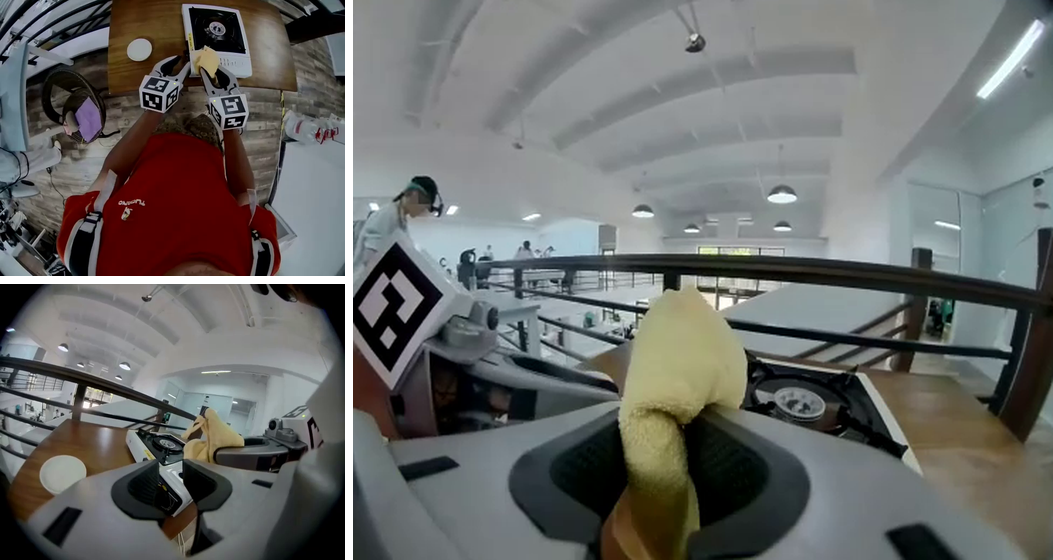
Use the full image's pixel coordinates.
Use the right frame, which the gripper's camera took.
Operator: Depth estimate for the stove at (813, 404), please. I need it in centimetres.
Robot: 24.5 centimetres
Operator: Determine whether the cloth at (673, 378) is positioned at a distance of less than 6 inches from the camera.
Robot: yes
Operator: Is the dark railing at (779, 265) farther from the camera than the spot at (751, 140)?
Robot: no
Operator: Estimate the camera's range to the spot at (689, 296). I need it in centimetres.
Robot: 11.5 centimetres
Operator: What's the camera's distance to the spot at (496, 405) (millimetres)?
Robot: 71 millimetres
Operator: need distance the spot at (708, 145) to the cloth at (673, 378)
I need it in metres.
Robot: 5.033 metres
